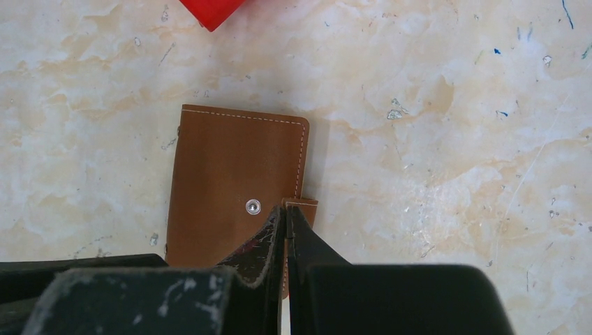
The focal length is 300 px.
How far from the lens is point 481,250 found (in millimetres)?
171

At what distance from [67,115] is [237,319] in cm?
22.8

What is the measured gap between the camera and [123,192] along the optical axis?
200 mm

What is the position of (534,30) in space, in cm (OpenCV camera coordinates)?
(12.8, -7.5, 16.1)

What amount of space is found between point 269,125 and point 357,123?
0.169ft

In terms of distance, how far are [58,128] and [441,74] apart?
9.77 inches

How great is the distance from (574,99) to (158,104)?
0.24 meters

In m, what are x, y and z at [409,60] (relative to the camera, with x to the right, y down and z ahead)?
(0.064, -0.062, 0.170)

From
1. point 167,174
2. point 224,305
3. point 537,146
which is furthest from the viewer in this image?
point 167,174

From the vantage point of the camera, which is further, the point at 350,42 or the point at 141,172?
the point at 141,172

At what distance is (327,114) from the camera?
7.02 inches

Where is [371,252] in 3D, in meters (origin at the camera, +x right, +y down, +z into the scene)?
(0.044, 0.049, 0.179)

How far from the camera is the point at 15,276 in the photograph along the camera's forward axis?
10.4 cm

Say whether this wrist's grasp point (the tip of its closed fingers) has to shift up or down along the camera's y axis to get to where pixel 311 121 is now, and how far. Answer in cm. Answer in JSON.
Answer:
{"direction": "up", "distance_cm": 4.9}

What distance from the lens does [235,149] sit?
0.17 metres

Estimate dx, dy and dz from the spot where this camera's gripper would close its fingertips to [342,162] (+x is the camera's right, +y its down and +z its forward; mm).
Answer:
(31, -25, 30)

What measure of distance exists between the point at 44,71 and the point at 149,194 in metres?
0.11

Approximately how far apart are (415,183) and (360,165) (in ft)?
0.11

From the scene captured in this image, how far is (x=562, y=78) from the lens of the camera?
16.0 centimetres

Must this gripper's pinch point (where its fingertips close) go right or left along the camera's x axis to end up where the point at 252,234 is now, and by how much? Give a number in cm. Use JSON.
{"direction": "left", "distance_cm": 2.1}

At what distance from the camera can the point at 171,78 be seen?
0.19m

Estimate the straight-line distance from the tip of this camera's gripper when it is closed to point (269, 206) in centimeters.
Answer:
2.4

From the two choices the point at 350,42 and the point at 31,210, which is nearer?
the point at 350,42

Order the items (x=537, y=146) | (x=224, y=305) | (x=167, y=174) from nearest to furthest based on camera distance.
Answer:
(x=224, y=305)
(x=537, y=146)
(x=167, y=174)

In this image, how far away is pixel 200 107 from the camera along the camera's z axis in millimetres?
176

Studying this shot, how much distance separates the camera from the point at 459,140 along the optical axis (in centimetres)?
16.9

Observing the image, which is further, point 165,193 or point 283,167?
point 165,193
